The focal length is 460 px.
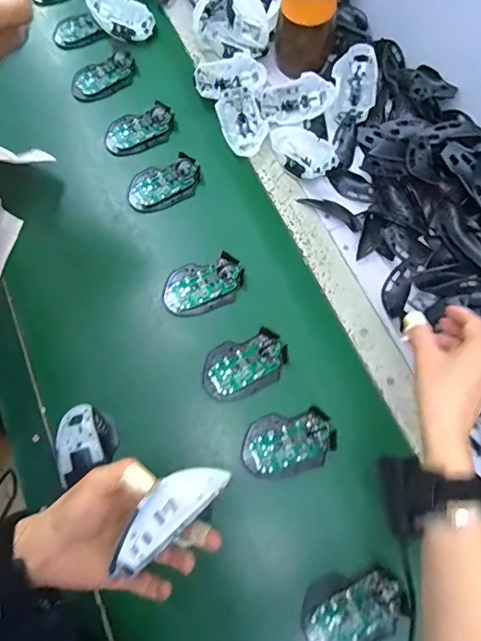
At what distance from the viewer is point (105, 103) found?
2.428 feet

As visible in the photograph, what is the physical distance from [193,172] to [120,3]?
1.171ft

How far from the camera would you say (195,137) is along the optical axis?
0.717 meters

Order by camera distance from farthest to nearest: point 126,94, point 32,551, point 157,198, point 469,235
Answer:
point 126,94
point 157,198
point 469,235
point 32,551

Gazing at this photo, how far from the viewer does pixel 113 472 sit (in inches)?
14.16

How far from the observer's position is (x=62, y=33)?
2.598 ft

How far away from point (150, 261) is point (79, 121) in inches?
11.43

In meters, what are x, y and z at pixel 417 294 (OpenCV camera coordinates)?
(0.241, -0.036, 0.628)

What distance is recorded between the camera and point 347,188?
2.229 feet

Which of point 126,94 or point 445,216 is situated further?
point 126,94

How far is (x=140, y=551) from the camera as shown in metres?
0.340

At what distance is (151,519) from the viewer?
353mm

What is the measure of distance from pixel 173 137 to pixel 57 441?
485 millimetres

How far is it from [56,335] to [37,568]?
368 mm

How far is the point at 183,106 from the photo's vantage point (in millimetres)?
732

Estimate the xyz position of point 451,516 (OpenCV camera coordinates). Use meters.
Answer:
(0.158, 0.146, 0.351)

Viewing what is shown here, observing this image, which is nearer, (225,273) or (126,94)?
(225,273)

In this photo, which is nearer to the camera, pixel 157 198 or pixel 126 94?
pixel 157 198

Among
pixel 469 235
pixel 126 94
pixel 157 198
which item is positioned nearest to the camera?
pixel 469 235

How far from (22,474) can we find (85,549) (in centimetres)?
31.8

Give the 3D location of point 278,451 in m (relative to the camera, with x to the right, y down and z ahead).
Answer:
(0.046, 0.159, 0.563)

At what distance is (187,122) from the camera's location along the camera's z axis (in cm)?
72.5

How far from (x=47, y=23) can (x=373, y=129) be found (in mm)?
615
